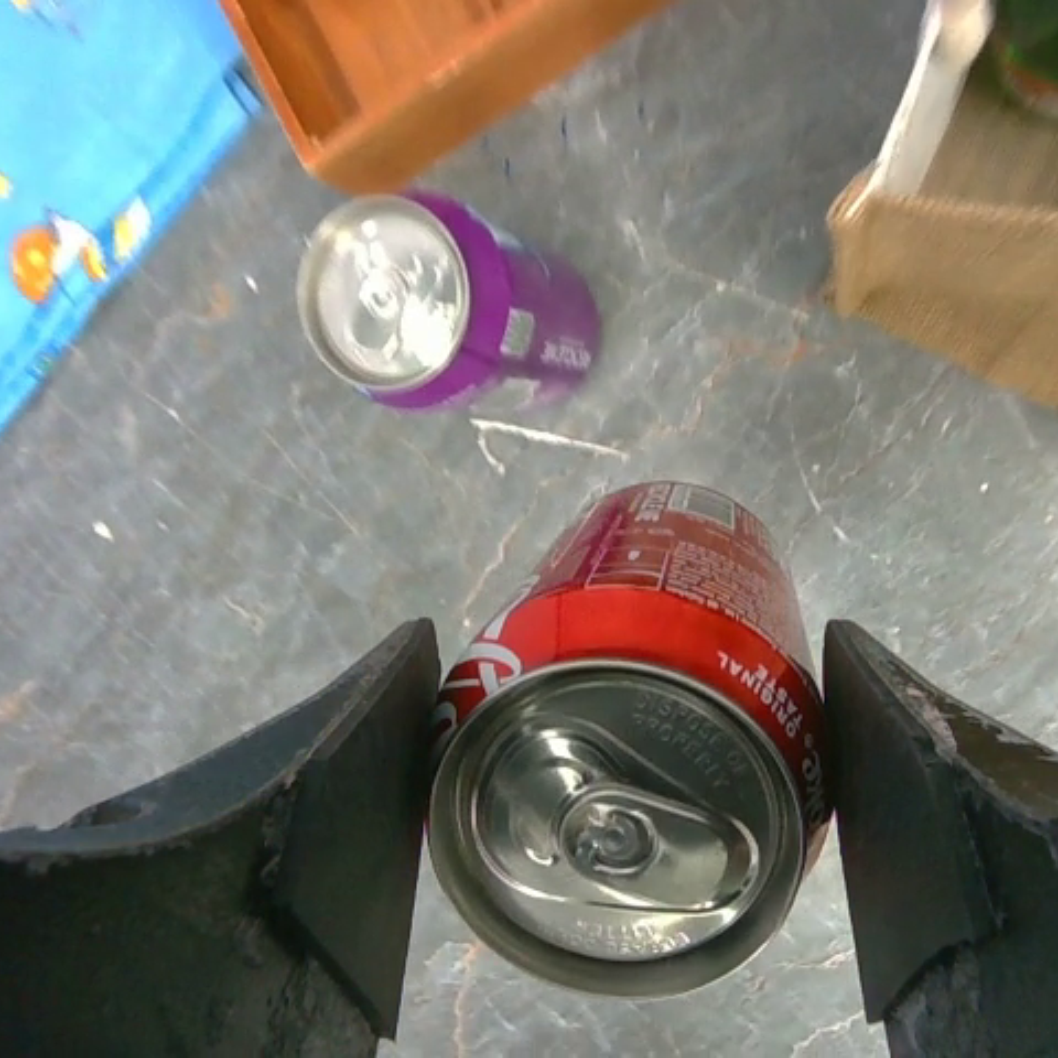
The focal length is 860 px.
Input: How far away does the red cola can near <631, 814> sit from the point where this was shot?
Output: The red cola can near <631, 814> sits about 11.8 cm away.
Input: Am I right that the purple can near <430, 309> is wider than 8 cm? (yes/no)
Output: no
